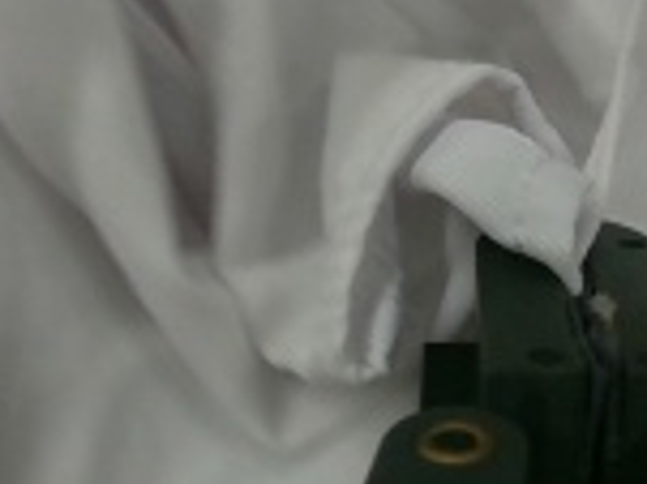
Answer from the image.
Query: Which is nearer to us in this shot, the white cloth seen at 520,173 or pixel 27,383?
Result: white cloth seen at 520,173
Query: I want to know how far the white cloth seen at 520,173 is from pixel 117,57. Give it in millimetres. Digits only.
Result: 68
Query: For this image, determine the depth of pixel 619,92. Give it in millimetres. Digits only.
Result: 118
Query: What's the camera depth reading for pixel 524,430 (millimetres)? Digits only.
Result: 78
Query: Distance between pixel 332,289 and pixel 524,430 please
Give it in millimetres. Digits only.
Result: 48
Query: Which is closer: pixel 482,267, pixel 297,473?
Result: pixel 482,267
Query: depth of pixel 117,57
Give it in millimetres. Digits only.
Result: 144
